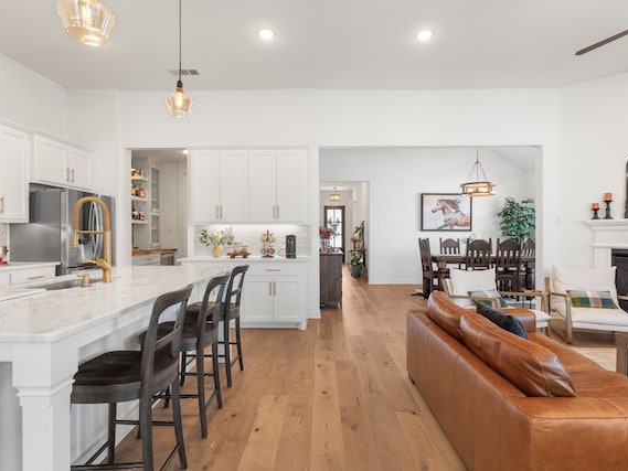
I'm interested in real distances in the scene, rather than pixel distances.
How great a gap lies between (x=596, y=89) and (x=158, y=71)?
572cm

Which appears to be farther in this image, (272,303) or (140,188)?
(140,188)

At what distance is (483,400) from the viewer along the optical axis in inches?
61.8

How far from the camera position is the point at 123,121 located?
536 centimetres

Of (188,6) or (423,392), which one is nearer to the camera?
(423,392)

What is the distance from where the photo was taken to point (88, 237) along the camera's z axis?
448 cm

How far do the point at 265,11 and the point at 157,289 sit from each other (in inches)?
108

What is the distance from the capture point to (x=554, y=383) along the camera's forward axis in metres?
1.43

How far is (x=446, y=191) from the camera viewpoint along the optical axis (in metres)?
8.87

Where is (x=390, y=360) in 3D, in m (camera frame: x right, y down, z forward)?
(0.73, 1.19, 3.62)

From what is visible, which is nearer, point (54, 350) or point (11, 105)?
point (54, 350)

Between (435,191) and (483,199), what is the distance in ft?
3.83

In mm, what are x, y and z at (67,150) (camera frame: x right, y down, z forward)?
(-3046, -1051, 4709)

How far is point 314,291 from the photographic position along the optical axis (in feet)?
17.7

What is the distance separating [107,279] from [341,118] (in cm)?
385

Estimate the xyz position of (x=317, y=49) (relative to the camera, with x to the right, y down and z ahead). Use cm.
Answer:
(4, -204, 416)

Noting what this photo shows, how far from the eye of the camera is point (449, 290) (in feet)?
14.1

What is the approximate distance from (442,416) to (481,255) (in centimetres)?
474

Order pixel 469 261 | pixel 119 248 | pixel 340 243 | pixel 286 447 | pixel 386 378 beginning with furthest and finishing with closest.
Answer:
pixel 340 243
pixel 469 261
pixel 119 248
pixel 386 378
pixel 286 447

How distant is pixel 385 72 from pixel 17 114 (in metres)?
4.43

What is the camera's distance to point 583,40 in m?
4.00

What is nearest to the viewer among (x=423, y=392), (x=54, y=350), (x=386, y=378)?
(x=54, y=350)

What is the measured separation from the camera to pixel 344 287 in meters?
8.50
